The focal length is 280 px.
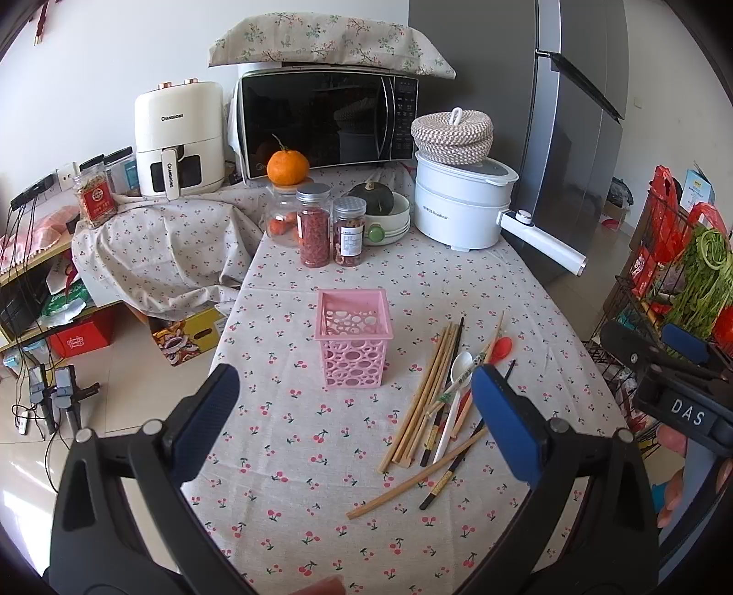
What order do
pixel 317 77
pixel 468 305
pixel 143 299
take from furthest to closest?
1. pixel 143 299
2. pixel 317 77
3. pixel 468 305

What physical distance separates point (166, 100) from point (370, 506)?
0.78 meters

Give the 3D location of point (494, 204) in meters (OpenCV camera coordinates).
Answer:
(0.279, -0.165, 0.496)

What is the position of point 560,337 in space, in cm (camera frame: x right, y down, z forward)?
(35.5, 8.5, 38.3)

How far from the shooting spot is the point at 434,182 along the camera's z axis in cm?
52.0

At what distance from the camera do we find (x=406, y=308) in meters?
0.45

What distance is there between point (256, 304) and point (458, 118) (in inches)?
20.59

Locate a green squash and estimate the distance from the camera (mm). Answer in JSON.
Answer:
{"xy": [380, 206], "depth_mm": 551}

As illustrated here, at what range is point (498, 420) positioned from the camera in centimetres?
8.2

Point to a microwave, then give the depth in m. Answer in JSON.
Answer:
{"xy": [328, 121], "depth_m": 0.575}

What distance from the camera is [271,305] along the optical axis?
1.436ft

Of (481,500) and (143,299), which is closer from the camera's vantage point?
(481,500)

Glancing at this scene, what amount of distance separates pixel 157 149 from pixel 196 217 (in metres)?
0.20

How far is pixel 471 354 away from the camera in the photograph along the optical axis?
37.2 cm

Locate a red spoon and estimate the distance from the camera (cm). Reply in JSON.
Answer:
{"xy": [502, 346], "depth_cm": 36.9}

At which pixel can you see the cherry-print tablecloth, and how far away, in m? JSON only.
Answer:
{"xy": [293, 440], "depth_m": 0.273}

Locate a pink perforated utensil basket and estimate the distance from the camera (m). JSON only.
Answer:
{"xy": [354, 339], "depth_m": 0.263}

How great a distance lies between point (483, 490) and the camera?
21.6 cm

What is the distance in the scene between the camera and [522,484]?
21.1cm

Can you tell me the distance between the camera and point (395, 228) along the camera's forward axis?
55.0 cm

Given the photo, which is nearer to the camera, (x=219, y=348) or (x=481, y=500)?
(x=481, y=500)

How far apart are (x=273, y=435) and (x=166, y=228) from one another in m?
0.53

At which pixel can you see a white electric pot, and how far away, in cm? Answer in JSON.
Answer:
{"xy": [463, 202], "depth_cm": 50.2}
